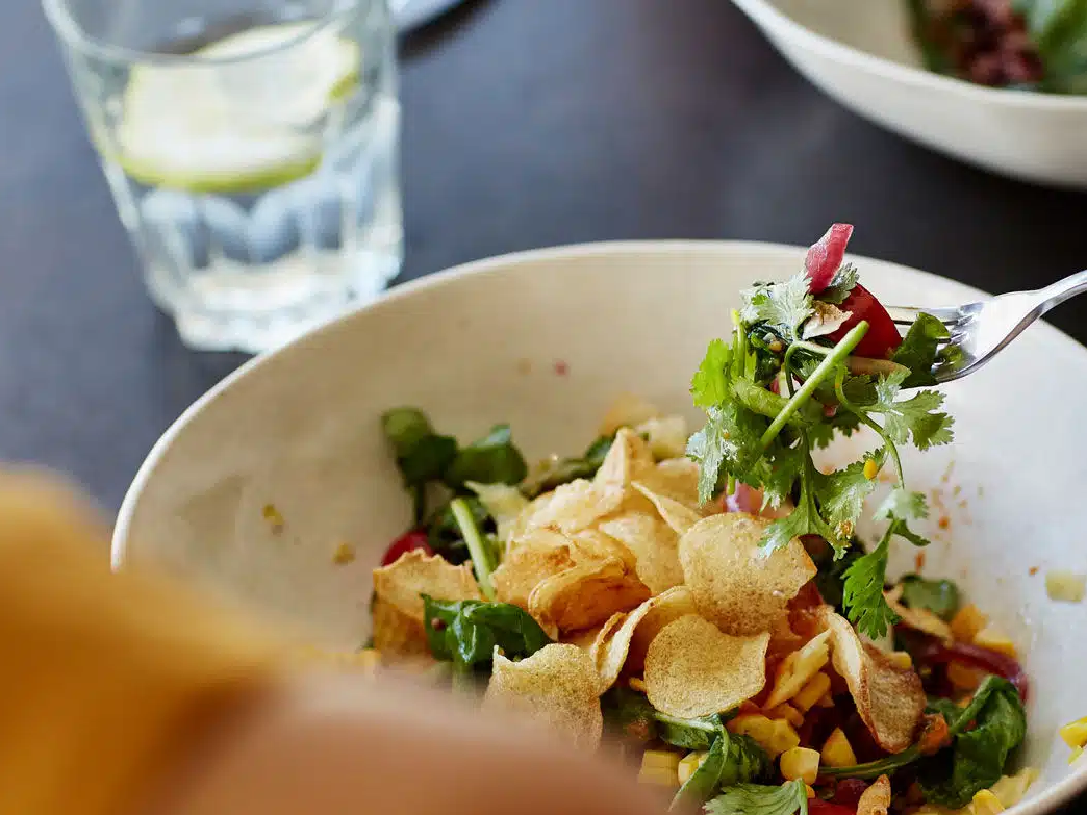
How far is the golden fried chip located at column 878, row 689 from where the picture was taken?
53.9 centimetres
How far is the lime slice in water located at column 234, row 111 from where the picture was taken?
67.3 centimetres
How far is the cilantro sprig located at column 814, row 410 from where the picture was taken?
53.7 centimetres
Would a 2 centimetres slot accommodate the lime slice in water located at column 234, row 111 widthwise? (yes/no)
no
